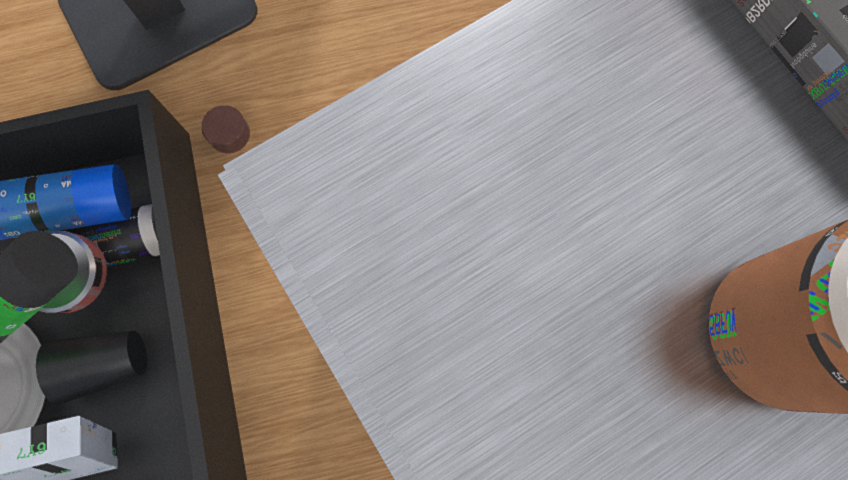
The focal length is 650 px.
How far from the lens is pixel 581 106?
369 millimetres

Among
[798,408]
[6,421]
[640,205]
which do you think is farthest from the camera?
[6,421]

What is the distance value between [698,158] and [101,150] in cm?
66.3

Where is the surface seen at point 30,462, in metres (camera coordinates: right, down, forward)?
(-0.360, 0.203, 0.595)

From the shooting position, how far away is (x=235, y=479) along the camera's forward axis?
667 mm

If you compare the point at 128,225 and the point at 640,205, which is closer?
the point at 640,205

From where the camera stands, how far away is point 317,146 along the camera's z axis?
1.196ft

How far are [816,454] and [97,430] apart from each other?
616 millimetres

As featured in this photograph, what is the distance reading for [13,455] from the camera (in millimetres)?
598

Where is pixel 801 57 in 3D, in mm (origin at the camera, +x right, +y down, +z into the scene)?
(208, -101, 359)

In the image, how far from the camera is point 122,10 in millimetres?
828

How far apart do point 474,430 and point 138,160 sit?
622mm

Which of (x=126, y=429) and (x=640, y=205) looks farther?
(x=126, y=429)

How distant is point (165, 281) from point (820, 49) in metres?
0.564

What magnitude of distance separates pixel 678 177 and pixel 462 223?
0.401 feet

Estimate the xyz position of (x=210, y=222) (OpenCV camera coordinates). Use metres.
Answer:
(-0.254, -0.021, 0.773)

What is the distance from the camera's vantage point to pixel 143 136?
0.671 m

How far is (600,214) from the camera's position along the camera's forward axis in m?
0.354

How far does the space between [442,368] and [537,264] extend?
75 mm

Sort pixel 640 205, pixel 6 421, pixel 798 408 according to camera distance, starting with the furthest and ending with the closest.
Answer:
pixel 6 421
pixel 640 205
pixel 798 408

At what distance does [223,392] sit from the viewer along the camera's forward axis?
0.695m

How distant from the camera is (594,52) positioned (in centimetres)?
37.7

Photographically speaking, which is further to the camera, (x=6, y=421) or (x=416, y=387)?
(x=6, y=421)
